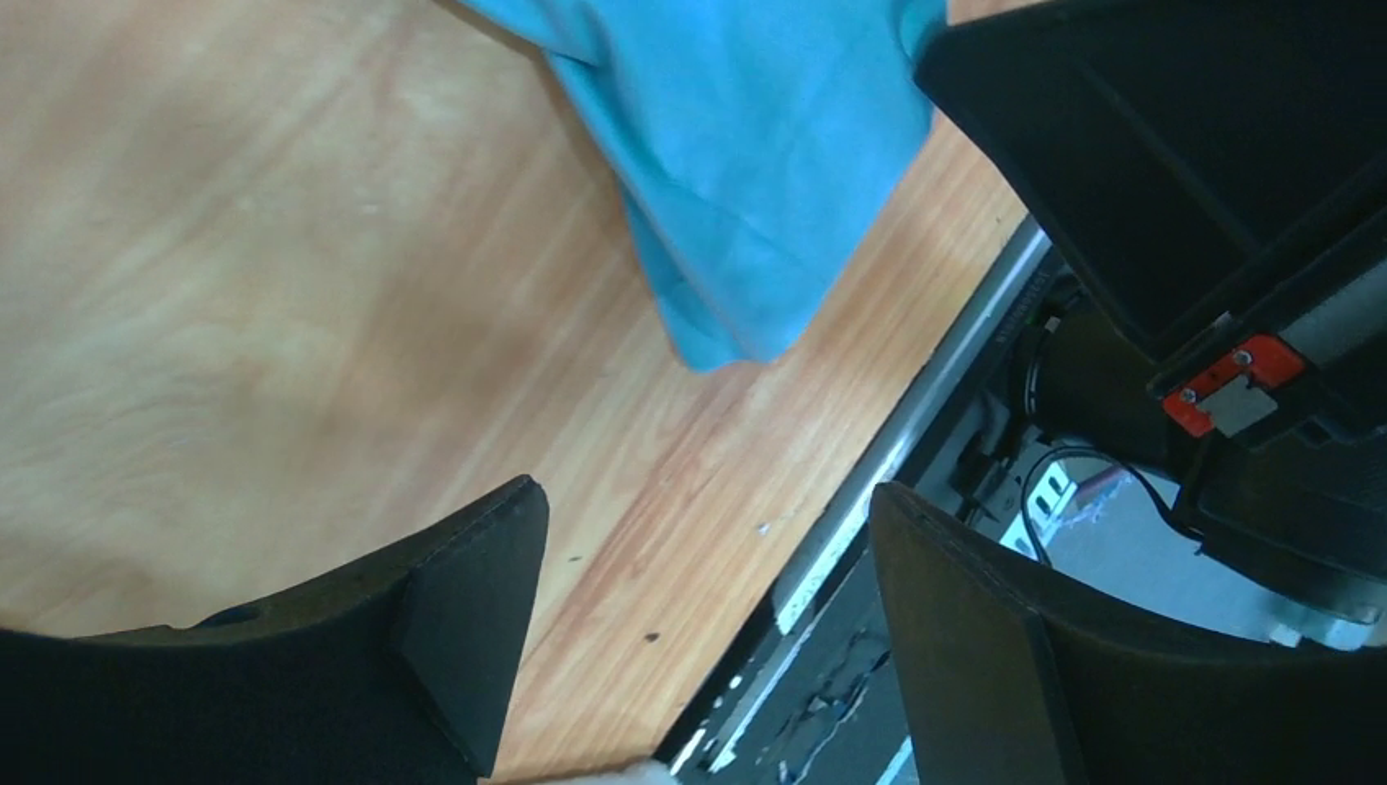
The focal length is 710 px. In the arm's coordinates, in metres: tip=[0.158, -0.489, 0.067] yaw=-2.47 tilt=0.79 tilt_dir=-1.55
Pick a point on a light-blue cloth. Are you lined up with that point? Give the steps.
Light-blue cloth: at (753, 107)
Where the gripper would land, going straight down: (601, 417)
Gap right in the picture ~ 0.032 m
Gap up in the picture ~ 0.081 m
Picture right, in the arm's axes = (cos(yaw), sin(yaw)) = (cos(-2.47), sin(-2.47)) = (-0.783, -0.622)
Picture up, in the arm's axes = (-sin(yaw), cos(yaw)) = (0.622, -0.783)
Move = gap right * picture right + gap up * picture up = 0.032 * (-0.783, -0.622) + 0.081 * (0.622, -0.783) = (0.025, -0.083) m
New position = tip + move = (0.158, -0.489) + (0.025, -0.083) = (0.183, -0.572) m
Length of the move = sqrt(0.025**2 + (-0.083)**2) = 0.087 m
Lined up (within 0.02 m)? 0.087 >= 0.02, so no
